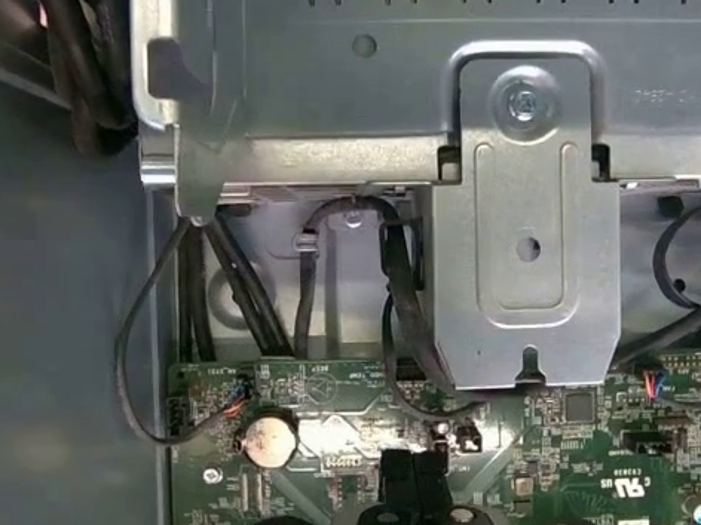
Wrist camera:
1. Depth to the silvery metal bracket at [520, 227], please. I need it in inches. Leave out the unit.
5.8
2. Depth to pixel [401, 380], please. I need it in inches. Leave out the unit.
9.1
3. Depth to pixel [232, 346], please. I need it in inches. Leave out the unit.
9.8
